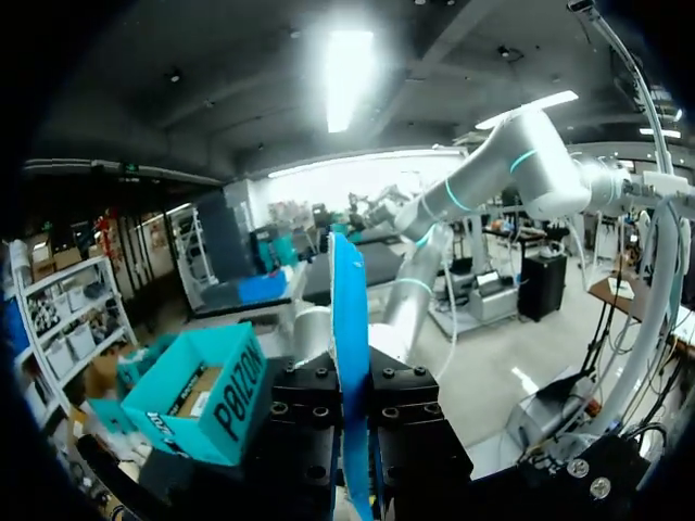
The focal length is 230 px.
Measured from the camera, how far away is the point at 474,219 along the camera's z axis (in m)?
1.812

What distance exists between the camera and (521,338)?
144.1cm

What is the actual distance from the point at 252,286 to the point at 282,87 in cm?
268.8

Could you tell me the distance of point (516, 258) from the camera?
2.616 meters

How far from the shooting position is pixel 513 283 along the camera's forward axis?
171.7 cm

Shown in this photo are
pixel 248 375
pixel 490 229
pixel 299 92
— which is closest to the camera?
pixel 248 375

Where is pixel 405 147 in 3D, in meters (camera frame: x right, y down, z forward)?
(1.073, -2.517, 4.270)

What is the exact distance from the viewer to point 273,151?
14.021ft

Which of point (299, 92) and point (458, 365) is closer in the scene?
point (458, 365)

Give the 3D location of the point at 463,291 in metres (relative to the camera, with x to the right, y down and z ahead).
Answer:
(1.102, 0.247, 2.140)

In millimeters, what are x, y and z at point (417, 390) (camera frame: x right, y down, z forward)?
(23, 45, 73)

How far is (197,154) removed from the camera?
2935 mm

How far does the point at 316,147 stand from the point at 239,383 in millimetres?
4790

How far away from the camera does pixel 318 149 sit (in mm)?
4320

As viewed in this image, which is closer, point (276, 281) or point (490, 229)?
point (276, 281)

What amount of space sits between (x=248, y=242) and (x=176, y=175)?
294.2 cm

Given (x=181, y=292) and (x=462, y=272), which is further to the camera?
(x=181, y=292)

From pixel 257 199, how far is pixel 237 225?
11.774 feet

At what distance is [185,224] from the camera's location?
11.105ft

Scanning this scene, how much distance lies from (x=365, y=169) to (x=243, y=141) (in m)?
2.668

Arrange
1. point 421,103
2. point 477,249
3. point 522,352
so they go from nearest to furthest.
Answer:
point 522,352
point 477,249
point 421,103

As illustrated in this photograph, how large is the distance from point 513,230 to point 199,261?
4.610 meters

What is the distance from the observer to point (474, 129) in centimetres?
385.4
